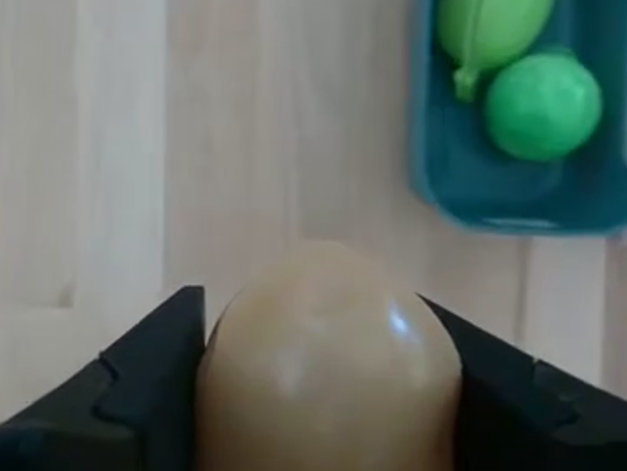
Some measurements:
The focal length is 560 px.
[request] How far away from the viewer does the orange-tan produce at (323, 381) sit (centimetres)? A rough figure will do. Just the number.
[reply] 7
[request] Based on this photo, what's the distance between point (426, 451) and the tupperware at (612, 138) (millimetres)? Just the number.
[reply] 244
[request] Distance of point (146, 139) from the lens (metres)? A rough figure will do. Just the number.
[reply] 0.28
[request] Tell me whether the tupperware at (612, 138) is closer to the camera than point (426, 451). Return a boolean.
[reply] False
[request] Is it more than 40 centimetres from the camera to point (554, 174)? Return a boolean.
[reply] False
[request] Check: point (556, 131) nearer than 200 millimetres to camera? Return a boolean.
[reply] False
